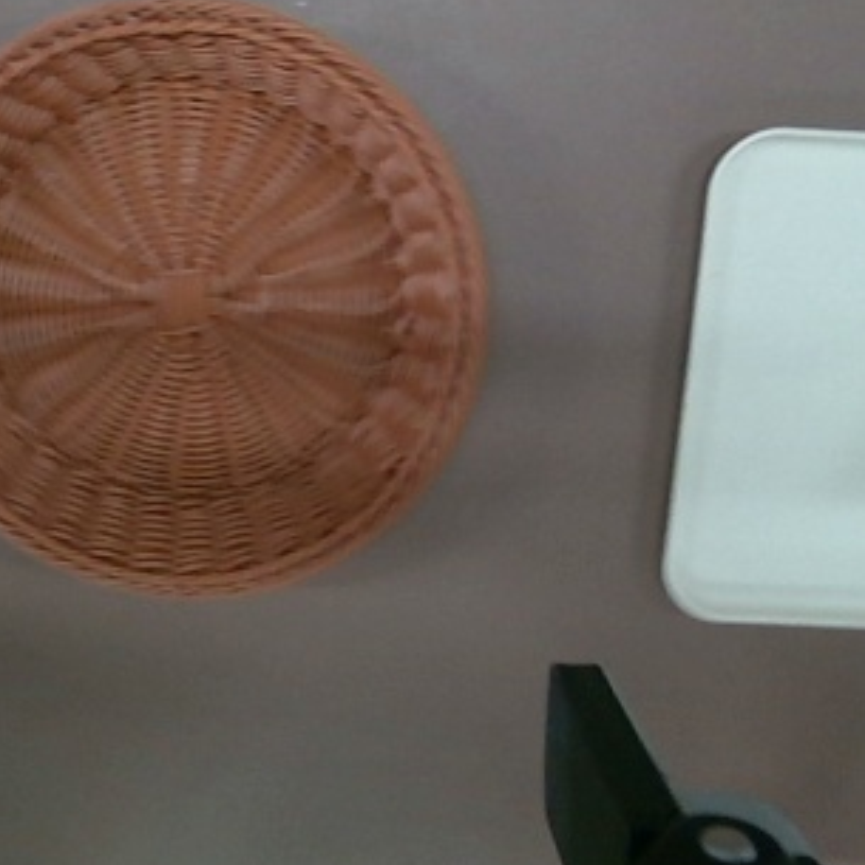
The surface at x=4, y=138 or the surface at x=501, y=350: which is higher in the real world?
surface at x=4, y=138
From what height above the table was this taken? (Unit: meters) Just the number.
0.57
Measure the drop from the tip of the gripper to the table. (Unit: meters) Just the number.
0.42
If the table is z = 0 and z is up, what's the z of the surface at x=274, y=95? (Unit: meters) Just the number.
0.02
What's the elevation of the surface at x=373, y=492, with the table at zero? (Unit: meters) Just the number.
0.05
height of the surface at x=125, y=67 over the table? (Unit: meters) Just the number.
0.03
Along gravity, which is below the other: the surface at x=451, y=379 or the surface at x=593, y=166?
surface at x=593, y=166
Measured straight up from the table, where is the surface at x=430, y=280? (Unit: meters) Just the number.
0.04
